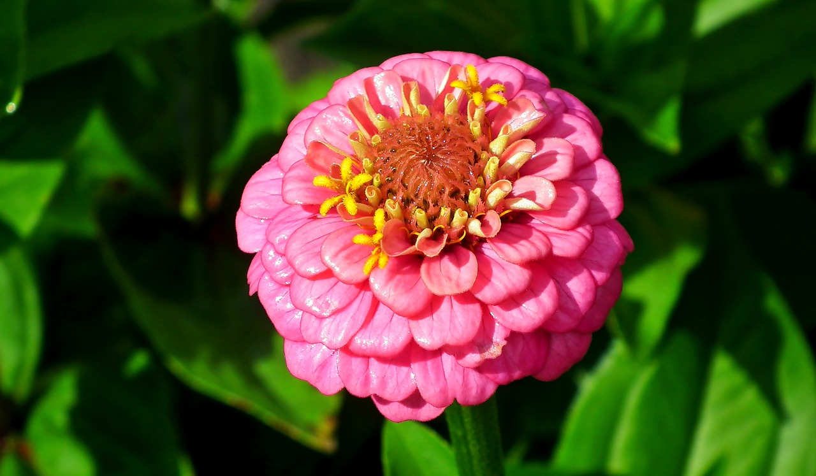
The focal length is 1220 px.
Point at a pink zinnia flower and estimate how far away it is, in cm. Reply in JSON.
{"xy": [435, 234], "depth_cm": 19.8}
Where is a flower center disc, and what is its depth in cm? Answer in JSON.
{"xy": [428, 163], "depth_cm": 20.0}
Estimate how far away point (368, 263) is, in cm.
18.7
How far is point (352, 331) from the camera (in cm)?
18.6
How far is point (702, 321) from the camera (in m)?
0.276
